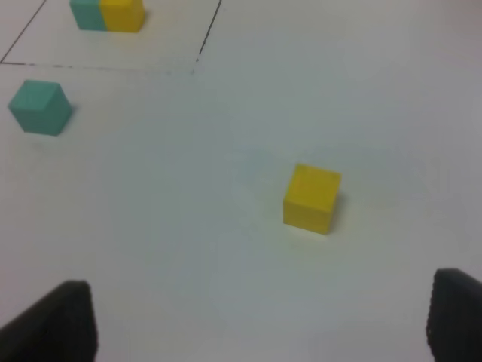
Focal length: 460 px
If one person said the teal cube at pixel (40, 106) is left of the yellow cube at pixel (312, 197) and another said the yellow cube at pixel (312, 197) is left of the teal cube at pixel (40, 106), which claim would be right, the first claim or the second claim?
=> the first claim
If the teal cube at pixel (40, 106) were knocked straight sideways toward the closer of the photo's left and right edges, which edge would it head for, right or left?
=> left
